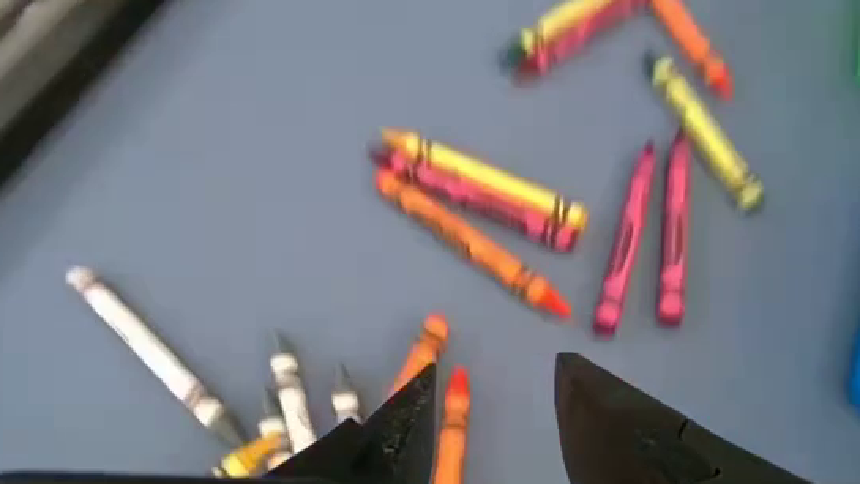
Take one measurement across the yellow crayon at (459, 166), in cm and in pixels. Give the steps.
True size ≈ 9.3 cm
Edges: (382, 133), (586, 220)
Size in pixels = √((586 - 382)² + (220 - 133)²) = 222 px
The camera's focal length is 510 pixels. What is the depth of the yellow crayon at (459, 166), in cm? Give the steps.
Depth = focal length · true size / size in pixels = 510 · 9.3 / 222 = 21.4 cm
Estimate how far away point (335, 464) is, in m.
0.060
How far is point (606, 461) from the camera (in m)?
0.078
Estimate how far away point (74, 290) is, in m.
0.190
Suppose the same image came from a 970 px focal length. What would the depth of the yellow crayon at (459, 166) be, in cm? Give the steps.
Depth = focal length · true size / size in pixels = 970 · 9.3 / 222 = 40.6 cm
